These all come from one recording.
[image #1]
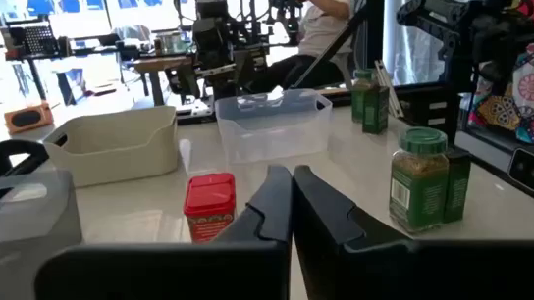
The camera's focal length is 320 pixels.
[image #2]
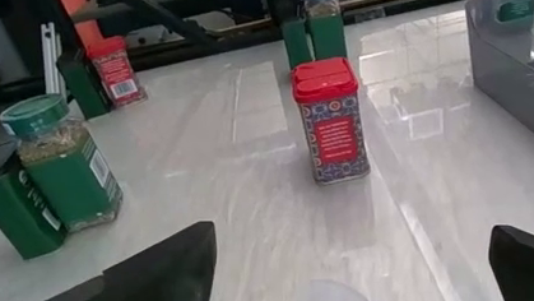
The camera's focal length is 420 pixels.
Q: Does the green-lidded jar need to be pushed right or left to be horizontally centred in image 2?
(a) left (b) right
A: b
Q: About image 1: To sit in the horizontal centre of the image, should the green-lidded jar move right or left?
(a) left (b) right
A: a
